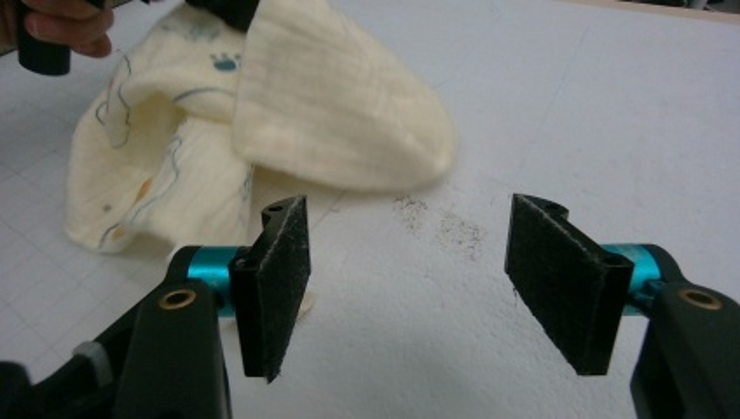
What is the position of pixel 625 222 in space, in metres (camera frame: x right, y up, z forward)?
(0.120, -0.006, 0.176)

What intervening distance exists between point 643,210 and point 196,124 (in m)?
0.217

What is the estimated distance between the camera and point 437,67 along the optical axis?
281 millimetres

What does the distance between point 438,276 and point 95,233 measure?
0.582 feet

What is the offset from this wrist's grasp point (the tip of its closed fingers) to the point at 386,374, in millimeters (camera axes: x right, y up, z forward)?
(-3, -54, 27)

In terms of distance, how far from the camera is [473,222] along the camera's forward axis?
0.600ft

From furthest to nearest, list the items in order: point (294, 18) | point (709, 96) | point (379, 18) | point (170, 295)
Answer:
point (379, 18) → point (709, 96) → point (294, 18) → point (170, 295)

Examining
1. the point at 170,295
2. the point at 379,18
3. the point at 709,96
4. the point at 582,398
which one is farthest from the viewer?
the point at 379,18

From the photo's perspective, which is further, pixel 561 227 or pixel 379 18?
pixel 379 18

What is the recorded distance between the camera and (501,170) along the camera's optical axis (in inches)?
8.08

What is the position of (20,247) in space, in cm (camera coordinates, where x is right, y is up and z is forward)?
(-18.1, -2.0, 19.6)

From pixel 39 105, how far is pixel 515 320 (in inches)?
14.40

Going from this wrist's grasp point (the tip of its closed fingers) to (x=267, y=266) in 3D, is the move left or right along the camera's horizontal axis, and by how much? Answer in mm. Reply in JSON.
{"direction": "left", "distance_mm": 29}

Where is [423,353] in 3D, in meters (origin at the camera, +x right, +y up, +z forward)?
(0.020, -0.055, 0.143)

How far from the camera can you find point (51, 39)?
20.9 cm

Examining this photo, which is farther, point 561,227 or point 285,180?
point 285,180

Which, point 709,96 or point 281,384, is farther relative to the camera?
point 709,96

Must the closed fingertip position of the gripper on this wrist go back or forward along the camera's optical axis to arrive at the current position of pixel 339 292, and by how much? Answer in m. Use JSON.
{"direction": "forward", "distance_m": 0.051}

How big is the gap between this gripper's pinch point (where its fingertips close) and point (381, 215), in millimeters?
78

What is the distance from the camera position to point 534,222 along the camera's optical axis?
3.44 inches

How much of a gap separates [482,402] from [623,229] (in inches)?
4.17

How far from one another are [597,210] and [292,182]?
0.156 m

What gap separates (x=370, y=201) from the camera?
0.197 m

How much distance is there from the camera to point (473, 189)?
0.197 meters

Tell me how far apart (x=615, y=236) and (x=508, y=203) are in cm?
4.8

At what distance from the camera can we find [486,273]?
164 mm

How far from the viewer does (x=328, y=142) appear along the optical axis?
18.9 cm
